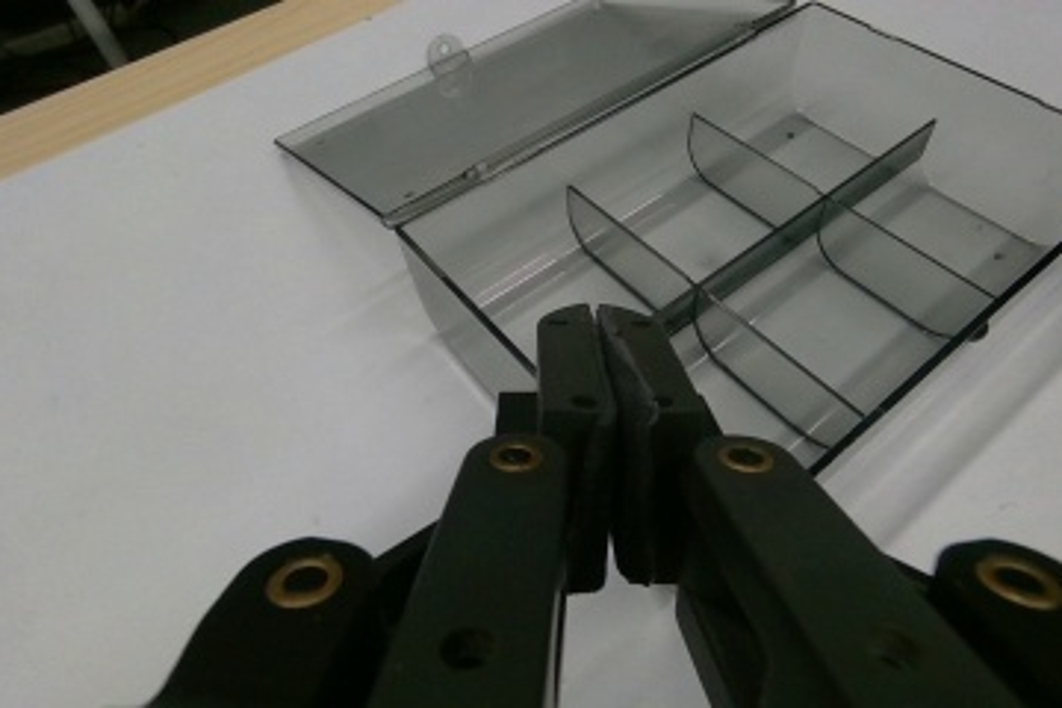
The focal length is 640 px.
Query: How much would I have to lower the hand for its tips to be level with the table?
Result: 72 mm.
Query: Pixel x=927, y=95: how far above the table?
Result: 33 mm.
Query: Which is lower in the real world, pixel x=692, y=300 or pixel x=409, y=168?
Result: Pixel x=409, y=168.
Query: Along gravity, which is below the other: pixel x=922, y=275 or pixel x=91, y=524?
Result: Pixel x=91, y=524.
